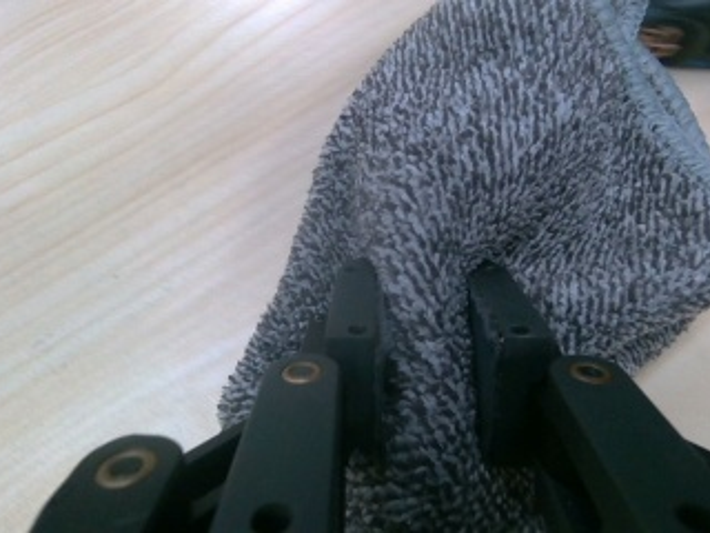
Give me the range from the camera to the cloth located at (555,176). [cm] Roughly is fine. I'd estimate 9 cm.
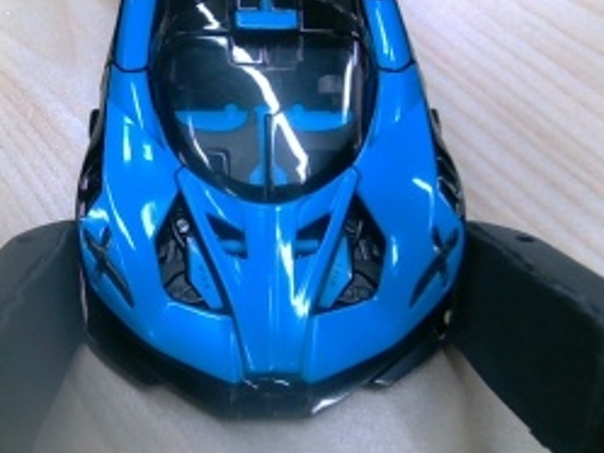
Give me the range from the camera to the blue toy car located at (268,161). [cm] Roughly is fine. I'd estimate 8 cm.
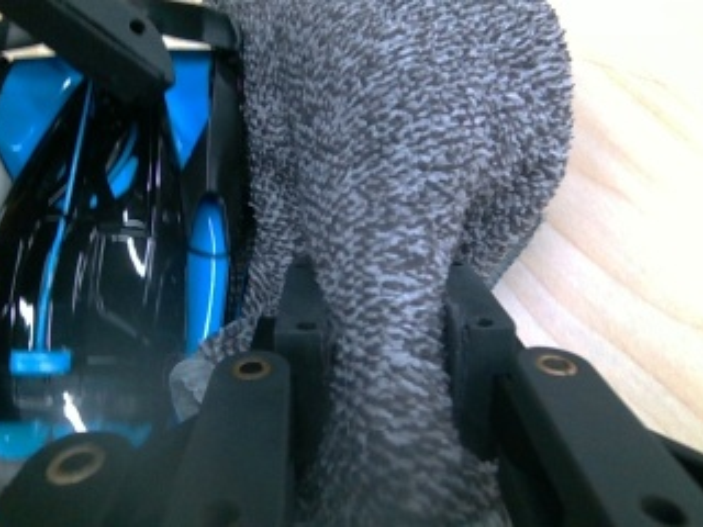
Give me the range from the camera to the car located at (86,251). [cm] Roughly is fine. I'd estimate 9 cm.
